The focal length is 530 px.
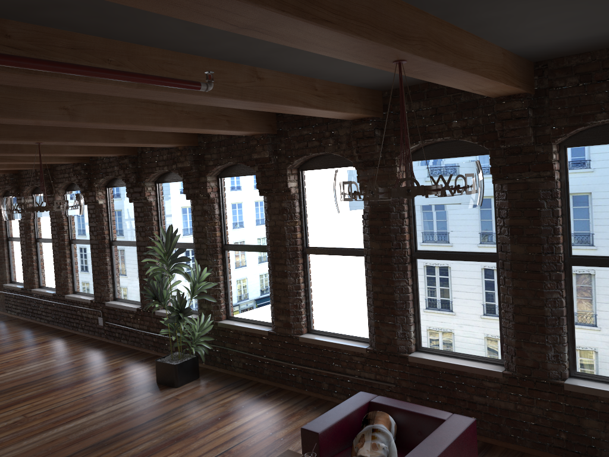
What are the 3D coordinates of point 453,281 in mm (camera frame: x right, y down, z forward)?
(1471, 766, 5203)

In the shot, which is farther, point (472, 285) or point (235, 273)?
point (235, 273)

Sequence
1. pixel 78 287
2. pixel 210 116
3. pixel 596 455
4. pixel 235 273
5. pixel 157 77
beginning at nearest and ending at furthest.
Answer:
pixel 157 77 → pixel 596 455 → pixel 210 116 → pixel 235 273 → pixel 78 287

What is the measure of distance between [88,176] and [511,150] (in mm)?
7146

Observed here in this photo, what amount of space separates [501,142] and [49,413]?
5.80m

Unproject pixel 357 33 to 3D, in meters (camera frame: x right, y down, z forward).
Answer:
(0.24, -0.77, 2.37)

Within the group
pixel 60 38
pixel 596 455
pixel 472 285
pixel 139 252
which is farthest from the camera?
pixel 139 252

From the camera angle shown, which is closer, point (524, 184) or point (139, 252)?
point (524, 184)

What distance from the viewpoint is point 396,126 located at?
5256 mm

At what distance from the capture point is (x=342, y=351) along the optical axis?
19.4 feet

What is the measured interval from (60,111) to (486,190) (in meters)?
3.81

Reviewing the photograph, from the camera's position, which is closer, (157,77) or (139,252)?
(157,77)

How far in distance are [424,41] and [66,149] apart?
594 centimetres

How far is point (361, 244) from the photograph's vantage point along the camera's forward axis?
232 inches

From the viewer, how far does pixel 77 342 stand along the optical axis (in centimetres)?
923

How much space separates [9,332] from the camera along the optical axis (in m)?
10.2

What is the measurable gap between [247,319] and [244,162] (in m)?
2.13

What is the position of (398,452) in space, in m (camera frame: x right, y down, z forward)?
(0.75, 1.96, 4.17)

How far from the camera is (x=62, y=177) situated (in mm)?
9763

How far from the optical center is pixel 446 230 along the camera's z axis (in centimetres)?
524

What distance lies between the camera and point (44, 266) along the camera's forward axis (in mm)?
10920

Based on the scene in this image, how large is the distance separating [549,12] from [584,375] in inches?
122

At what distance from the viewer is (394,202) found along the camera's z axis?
2540 mm
